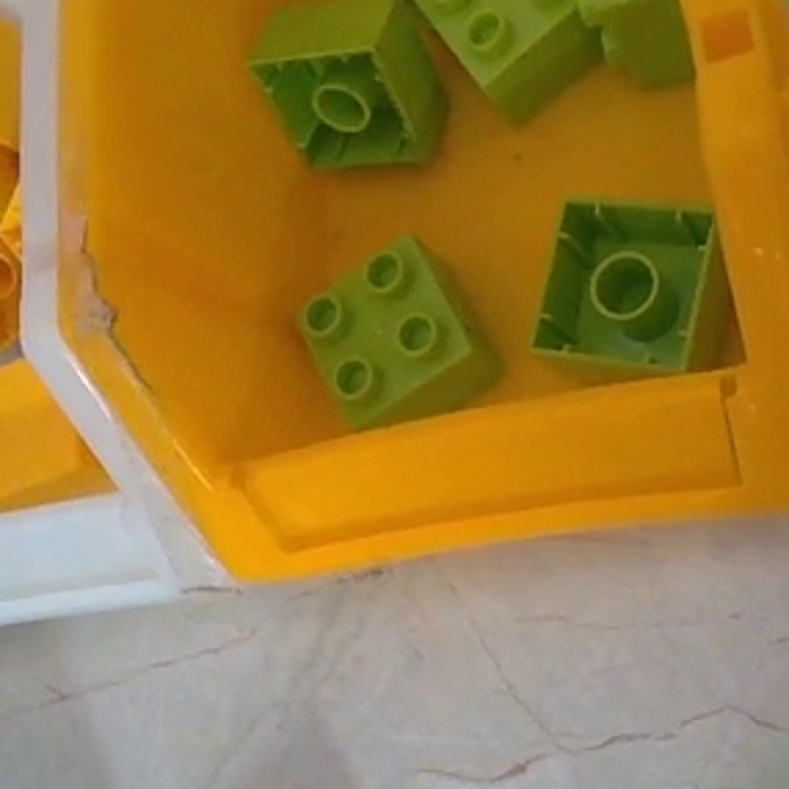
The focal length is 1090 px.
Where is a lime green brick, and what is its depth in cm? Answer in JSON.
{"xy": [395, 348], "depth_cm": 22.1}
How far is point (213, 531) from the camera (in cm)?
20.7
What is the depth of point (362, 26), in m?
0.225
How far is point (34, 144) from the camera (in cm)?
19.6
